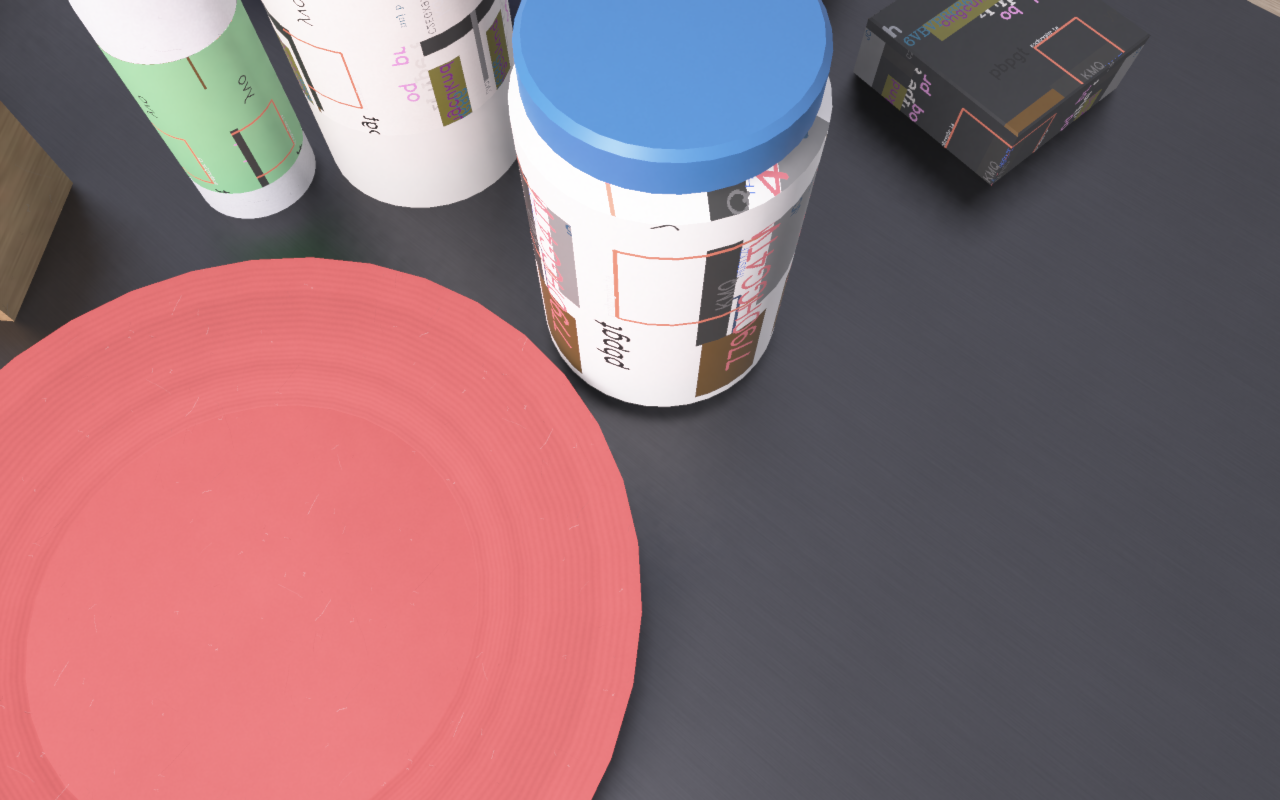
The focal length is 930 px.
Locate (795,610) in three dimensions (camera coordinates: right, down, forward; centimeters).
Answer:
(4.8, 6.4, 28.5)

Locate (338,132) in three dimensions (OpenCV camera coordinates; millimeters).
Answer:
(-103, -92, 318)

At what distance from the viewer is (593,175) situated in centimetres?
21.0

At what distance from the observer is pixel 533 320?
0.327 metres

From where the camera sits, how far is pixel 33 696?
27.0 centimetres

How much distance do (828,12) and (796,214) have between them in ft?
0.630

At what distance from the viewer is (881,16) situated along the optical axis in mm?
348

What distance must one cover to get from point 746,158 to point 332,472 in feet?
0.567

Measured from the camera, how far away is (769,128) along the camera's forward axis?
20.1 centimetres

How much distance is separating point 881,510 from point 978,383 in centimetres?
5.9

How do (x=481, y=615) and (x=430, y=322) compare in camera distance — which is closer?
(x=481, y=615)

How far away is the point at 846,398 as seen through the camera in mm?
314

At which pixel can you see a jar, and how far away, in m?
(667,179), 0.204 m

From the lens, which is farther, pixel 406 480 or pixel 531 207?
pixel 406 480

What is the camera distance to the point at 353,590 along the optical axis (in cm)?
28.3

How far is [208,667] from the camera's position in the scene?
0.273m

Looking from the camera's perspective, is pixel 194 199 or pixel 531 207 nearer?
pixel 531 207

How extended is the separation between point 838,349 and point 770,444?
0.143ft
